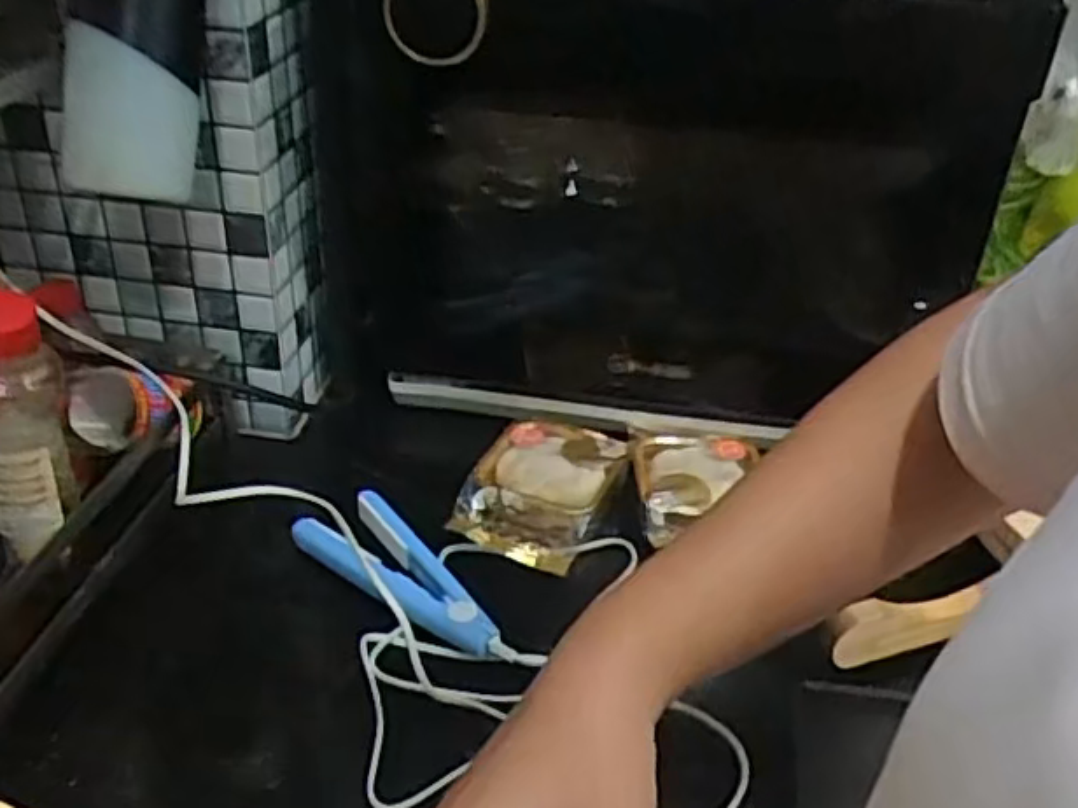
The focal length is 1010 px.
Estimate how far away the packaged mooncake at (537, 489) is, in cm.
69.9
